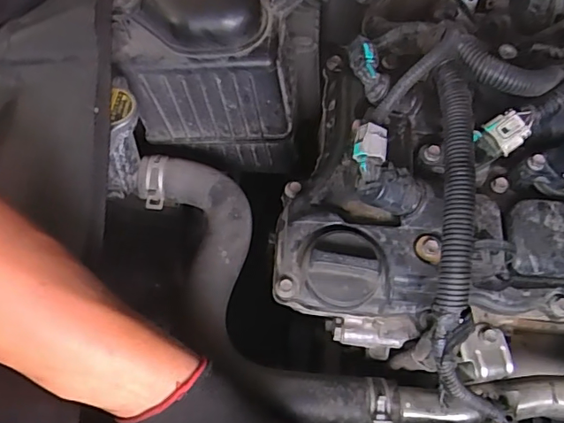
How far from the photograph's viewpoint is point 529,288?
0.391 m

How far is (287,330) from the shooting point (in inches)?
25.06

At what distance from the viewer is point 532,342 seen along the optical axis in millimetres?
474

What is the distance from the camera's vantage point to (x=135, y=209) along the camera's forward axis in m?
0.526

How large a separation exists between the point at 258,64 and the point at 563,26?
31.8cm

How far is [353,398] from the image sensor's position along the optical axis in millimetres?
384

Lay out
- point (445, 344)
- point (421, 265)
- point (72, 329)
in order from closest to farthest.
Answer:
point (72, 329), point (445, 344), point (421, 265)

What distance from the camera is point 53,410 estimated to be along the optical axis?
0.952 ft

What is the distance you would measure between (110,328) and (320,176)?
19.4 cm

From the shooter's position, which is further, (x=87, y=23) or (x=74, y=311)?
(x=87, y=23)

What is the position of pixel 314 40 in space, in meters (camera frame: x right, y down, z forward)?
(0.034, -0.179, 0.538)

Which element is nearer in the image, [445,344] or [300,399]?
[445,344]

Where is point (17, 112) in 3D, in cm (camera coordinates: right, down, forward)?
(-21.2, -7.9, 41.1)

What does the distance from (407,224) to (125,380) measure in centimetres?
21.7

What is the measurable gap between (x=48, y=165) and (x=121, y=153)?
2.26 inches

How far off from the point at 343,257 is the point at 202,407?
12.9cm

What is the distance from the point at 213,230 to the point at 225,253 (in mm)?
25

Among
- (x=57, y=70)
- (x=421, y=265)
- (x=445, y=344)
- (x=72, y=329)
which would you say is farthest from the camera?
(x=57, y=70)

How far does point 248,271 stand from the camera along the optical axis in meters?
0.667

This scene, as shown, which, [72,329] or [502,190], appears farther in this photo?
[502,190]

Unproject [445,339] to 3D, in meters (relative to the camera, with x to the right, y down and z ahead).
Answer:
(0.105, 0.082, 0.327)

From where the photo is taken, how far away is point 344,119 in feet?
1.401

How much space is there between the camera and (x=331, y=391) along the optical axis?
15.21 inches
